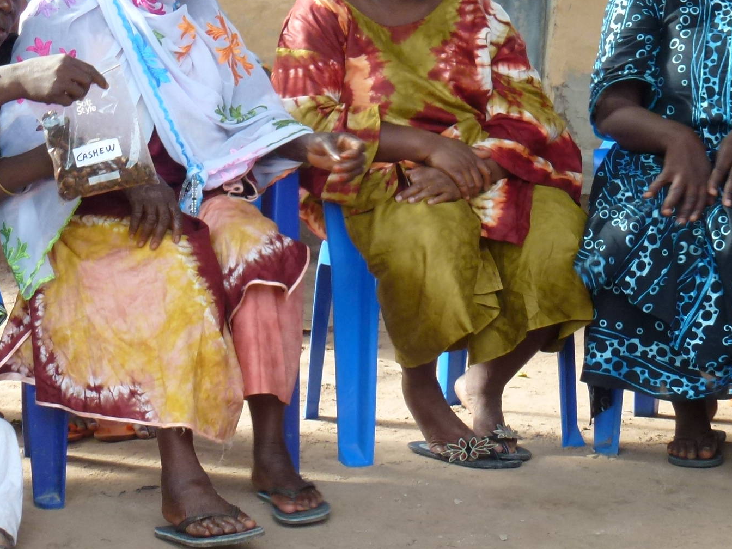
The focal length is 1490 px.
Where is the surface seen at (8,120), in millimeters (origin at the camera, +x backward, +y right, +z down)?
(-3889, -938, -404)

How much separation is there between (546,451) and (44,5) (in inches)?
76.8

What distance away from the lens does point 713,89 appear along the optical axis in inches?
174

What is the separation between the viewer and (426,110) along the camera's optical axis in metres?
4.48

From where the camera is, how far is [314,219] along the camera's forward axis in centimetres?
455

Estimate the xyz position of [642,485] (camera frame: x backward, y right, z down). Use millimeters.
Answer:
(-4220, 773, 588)

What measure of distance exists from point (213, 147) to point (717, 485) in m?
1.69

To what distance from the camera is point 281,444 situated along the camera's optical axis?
3976mm

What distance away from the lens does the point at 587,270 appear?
4356 mm

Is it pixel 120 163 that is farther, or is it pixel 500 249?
pixel 500 249

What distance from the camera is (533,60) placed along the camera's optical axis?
680 cm

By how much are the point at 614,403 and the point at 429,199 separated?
0.83 meters

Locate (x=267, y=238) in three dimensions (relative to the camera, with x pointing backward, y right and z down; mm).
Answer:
(-3911, -260, -94)

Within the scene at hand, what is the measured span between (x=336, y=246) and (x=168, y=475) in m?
0.96

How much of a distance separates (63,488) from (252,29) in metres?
3.17

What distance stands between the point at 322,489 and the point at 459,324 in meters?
0.60

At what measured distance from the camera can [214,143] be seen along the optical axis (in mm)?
4063

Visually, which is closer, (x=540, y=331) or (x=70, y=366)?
(x=70, y=366)

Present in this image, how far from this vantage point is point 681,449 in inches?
174

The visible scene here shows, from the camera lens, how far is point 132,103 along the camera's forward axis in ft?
12.7
